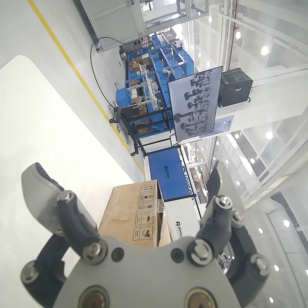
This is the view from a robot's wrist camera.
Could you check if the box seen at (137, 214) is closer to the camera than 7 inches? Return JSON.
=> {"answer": false}
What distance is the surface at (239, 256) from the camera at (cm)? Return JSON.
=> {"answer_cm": 6.8}
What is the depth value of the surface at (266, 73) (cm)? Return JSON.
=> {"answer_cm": 356.5}
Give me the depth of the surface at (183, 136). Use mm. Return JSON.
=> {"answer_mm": 3089}
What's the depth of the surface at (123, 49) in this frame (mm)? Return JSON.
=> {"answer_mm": 4371}
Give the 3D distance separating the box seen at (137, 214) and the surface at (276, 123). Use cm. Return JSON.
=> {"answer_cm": 541.0}
